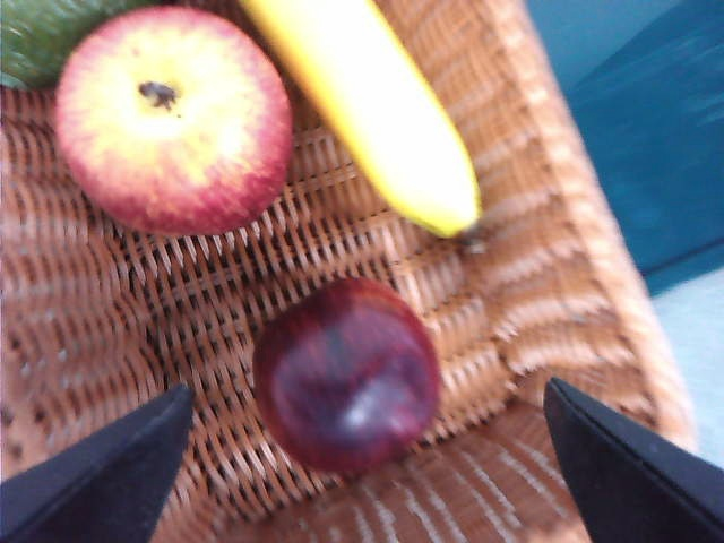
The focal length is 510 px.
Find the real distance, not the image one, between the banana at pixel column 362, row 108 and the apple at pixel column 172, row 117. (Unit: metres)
around 0.064 metres
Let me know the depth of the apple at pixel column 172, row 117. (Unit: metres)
around 0.142 metres
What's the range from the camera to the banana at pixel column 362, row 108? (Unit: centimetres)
around 17.7 centimetres
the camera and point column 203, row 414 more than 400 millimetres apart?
no
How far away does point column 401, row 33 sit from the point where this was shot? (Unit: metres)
around 0.207 metres
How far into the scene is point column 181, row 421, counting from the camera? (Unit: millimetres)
around 117 millimetres
